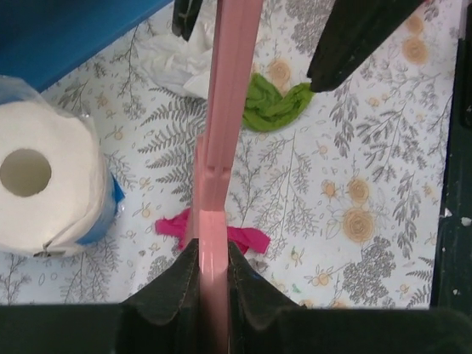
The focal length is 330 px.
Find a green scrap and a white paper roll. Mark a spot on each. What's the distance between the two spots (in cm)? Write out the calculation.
Green scrap: pixel (270, 111), depth ~ 37.6 cm
White paper roll: pixel (31, 176), depth ~ 23.9 cm
Difference in the image plane ~ 21.2 cm
Depth difference = 37.6 - 23.9 = 13.7 cm
Total distance = sqrt(difference in the image plane**2 + depth difference**2) = sqrt(21.2**2 + 13.7**2) = 25.2 cm
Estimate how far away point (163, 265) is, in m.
0.34
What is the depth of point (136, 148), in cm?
35.7
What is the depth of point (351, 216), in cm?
39.2
